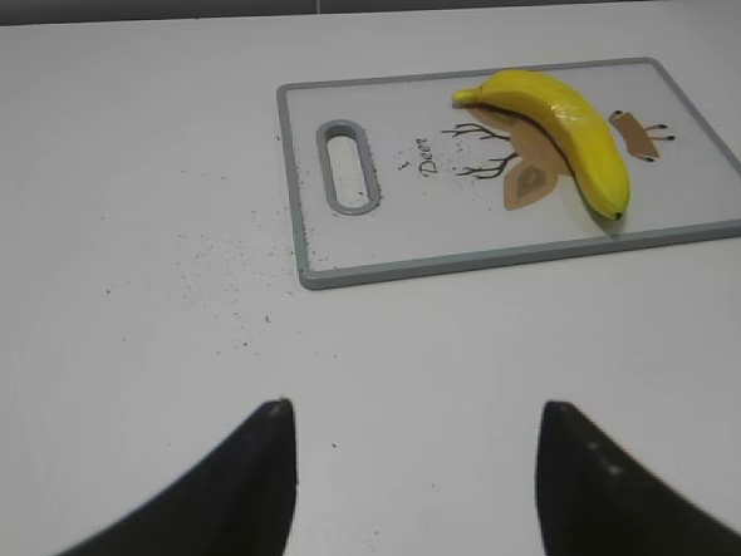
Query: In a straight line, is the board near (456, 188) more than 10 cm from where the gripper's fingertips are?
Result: yes
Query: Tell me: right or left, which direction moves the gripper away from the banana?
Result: left
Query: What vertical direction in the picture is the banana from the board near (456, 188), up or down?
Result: up
